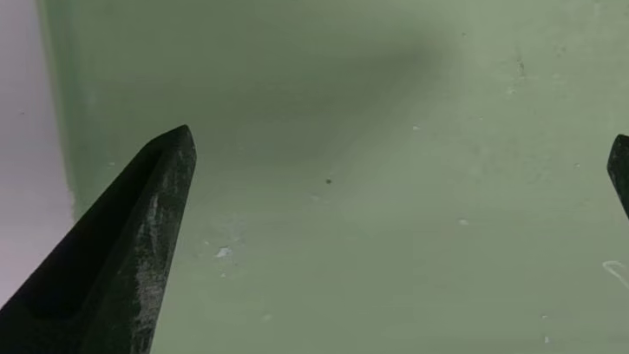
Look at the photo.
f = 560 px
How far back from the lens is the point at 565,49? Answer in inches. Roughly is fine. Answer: 7
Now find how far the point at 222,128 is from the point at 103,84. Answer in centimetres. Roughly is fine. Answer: 4
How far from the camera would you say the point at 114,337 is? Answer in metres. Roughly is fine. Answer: 0.08
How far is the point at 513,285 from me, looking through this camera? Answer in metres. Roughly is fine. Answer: 0.21
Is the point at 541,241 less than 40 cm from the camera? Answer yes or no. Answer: Yes
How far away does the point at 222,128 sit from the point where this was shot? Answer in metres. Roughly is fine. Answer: 0.20
